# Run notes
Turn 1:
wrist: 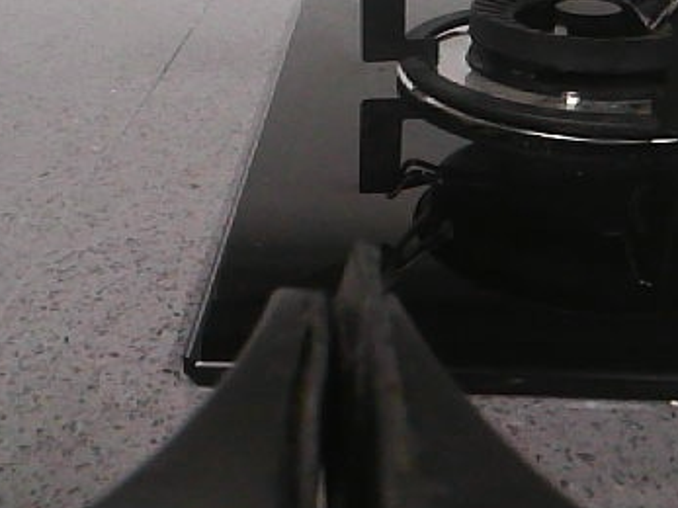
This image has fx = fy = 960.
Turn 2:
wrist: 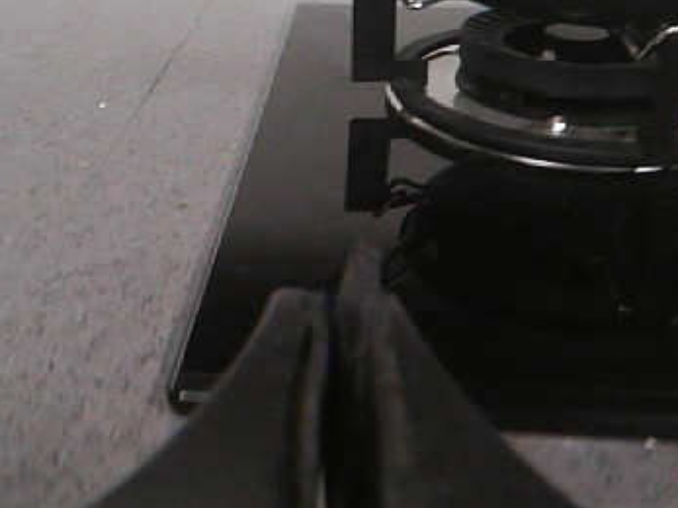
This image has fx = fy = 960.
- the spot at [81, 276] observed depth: 32.0 cm.
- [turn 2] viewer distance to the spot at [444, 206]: 36.5 cm.
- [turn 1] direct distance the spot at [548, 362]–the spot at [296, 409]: 18.3 cm.
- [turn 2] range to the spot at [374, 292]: 11.9 cm.
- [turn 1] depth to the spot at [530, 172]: 36.5 cm.
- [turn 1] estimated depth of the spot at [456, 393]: 9.5 cm.
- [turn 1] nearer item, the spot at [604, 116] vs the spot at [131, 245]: The spot at [131, 245].
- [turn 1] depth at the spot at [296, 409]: 9.0 cm.
